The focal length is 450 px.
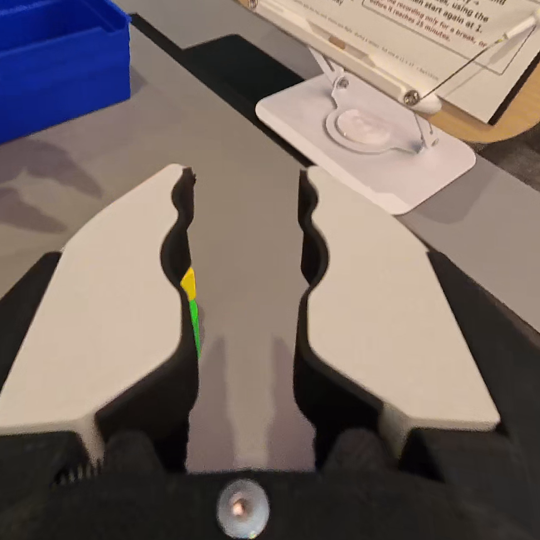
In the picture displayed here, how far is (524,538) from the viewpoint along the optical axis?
55 mm

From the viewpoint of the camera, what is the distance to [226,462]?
1.018 feet

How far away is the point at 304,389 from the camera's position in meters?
0.079

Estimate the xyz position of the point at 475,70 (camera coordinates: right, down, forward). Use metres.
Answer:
(0.143, -0.142, 0.301)

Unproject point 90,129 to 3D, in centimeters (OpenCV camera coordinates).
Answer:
(-20.4, -16.2, 47.6)

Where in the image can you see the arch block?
(189,283)

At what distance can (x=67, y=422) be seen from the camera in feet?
0.217

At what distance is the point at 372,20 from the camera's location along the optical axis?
13.19 inches

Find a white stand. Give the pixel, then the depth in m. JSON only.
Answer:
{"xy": [420, 176], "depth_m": 0.474}

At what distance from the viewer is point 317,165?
470 millimetres

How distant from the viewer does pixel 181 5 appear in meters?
0.663

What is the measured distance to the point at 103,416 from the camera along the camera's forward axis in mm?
67
